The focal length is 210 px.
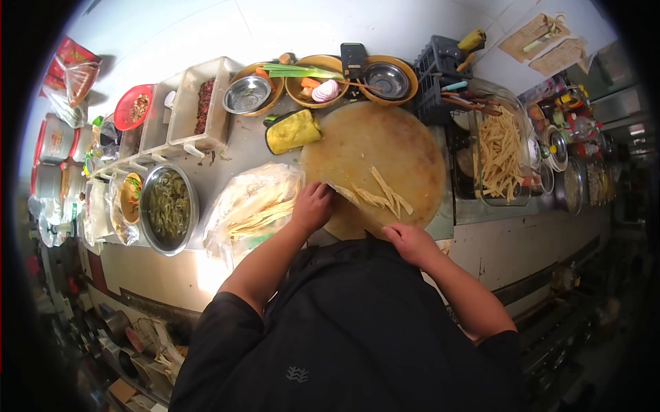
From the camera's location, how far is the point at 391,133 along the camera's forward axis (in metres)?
0.58

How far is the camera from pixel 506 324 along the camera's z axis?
0.26 m

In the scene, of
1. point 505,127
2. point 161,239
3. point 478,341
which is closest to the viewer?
point 478,341

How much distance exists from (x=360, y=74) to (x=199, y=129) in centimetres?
53.7

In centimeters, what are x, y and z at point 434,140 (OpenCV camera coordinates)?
(29.3, -20.1, 59.7)

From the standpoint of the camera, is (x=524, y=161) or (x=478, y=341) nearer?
(x=478, y=341)

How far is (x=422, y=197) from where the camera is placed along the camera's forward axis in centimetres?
58.8

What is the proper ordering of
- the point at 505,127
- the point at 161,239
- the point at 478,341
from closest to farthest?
1. the point at 478,341
2. the point at 505,127
3. the point at 161,239

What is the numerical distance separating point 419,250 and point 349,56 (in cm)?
54.4

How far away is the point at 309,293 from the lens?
30.1cm

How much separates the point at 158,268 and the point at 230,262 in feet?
5.60

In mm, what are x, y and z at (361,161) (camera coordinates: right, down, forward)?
(57, -120, 583)

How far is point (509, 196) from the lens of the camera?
1.649ft

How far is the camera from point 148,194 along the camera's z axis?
50.5 centimetres

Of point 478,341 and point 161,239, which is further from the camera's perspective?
point 161,239

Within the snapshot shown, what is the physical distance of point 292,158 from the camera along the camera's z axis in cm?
59.4

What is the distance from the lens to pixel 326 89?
1.747 ft

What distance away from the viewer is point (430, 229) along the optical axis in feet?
1.94

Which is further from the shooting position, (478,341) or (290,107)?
(290,107)

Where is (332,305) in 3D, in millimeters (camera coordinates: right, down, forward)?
(-12, 137, 266)

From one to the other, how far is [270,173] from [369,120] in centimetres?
32.1

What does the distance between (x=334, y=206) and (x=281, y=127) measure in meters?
0.27

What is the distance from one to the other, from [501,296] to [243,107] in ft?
7.96
